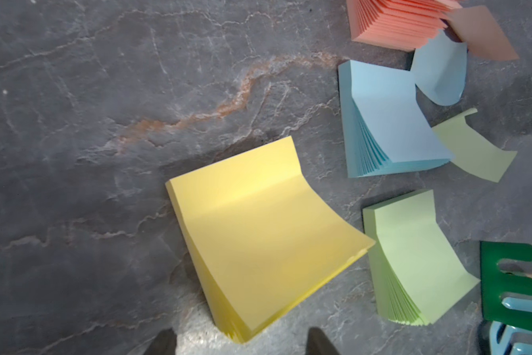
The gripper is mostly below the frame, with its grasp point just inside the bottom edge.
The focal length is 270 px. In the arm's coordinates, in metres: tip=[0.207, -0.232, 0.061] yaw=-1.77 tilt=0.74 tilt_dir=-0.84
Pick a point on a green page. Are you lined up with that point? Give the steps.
Green page: at (479, 157)
Spot straight below the gripper: (192, 308)
Offset right in the image ≈ 0.308 m
Offset up in the image ≈ 0.103 m
Image right, in the arm's axes = (cos(yaw), sin(yaw)) = (cos(-1.77), sin(-1.77)) = (-0.198, -0.980)
Image up, in the arm's axes = (-sin(yaw), cos(yaw)) = (0.980, -0.198)
Move = offset right * image right + offset up * image up = 0.308 * (-0.198, -0.980) + 0.103 * (0.980, -0.198) = (0.040, -0.322) m
Goal = tip + move = (0.207, -0.232) + (0.040, -0.322) = (0.247, -0.554) m
Distance to move = sqrt(0.040^2 + (-0.322)^2) = 0.324 m
Lined up (within 0.02 m)? 0.324 >= 0.02, so no
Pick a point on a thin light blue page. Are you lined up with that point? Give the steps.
Thin light blue page: at (439, 64)
Spot straight below the gripper: (192, 308)
Offset right in the image ≈ 0.238 m
Offset up in the image ≈ 0.180 m
Image right, in the arm's axes = (cos(yaw), sin(yaw)) = (cos(-1.77), sin(-1.77)) = (-0.198, -0.980)
Image up, in the arm's axes = (-sin(yaw), cos(yaw)) = (0.980, -0.198)
Move = offset right * image right + offset up * image up = 0.238 * (-0.198, -0.980) + 0.180 * (0.980, -0.198) = (0.129, -0.269) m
Goal = tip + move = (0.207, -0.232) + (0.129, -0.269) = (0.336, -0.501) m
Distance to move = sqrt(0.129^2 + (-0.269)^2) = 0.298 m
Lined up (within 0.02 m)? 0.298 >= 0.02, so no
